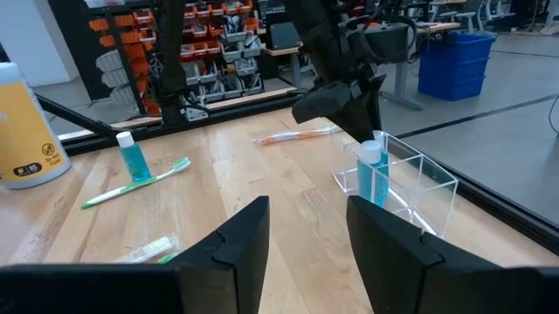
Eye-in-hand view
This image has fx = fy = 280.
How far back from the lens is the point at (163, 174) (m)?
Somewhere near 0.522m.
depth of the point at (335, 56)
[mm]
Estimated at 308mm.
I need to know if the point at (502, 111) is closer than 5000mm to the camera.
Yes.
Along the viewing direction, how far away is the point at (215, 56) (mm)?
Roughly 2176mm.
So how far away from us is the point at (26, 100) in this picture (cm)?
Roughly 49.6cm.
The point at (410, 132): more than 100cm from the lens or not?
Yes.
